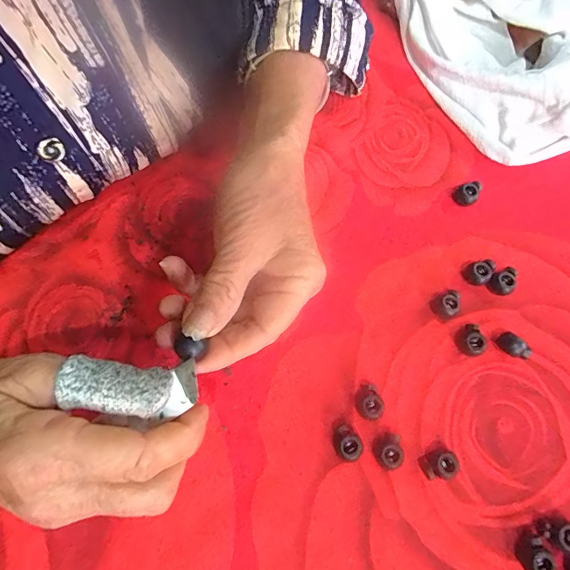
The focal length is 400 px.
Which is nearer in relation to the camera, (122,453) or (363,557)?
(122,453)

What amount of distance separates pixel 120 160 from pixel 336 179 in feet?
0.474

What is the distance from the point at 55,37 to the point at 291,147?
0.119 meters

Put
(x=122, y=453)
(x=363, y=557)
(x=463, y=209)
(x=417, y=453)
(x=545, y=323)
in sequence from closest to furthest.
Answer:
(x=122, y=453) < (x=363, y=557) < (x=417, y=453) < (x=545, y=323) < (x=463, y=209)

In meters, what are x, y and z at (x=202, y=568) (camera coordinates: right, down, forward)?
(-0.042, 0.144, 0.204)

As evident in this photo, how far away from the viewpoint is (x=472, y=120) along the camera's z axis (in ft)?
0.975

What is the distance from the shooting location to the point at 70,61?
190 millimetres

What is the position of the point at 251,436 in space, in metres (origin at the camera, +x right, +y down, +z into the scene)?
(-0.019, 0.086, 0.227)

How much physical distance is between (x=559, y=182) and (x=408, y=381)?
19.2 cm

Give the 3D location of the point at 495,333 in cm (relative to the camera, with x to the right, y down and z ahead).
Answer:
(13.3, 3.0, 25.2)

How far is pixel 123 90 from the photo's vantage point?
8.59 inches

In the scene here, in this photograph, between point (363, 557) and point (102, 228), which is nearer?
point (363, 557)

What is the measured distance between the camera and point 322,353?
0.816 feet

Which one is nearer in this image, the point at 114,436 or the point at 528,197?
the point at 114,436

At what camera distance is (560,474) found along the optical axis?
22.7cm

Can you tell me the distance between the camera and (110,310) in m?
0.243

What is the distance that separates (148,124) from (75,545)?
235 millimetres

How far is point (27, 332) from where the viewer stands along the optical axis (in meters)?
0.239

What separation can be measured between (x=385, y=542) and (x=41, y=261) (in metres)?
0.257

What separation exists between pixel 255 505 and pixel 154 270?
0.491 ft

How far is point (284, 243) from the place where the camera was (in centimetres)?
20.6

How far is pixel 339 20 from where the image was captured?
252 millimetres

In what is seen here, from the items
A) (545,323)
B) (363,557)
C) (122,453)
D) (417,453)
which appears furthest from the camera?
(545,323)
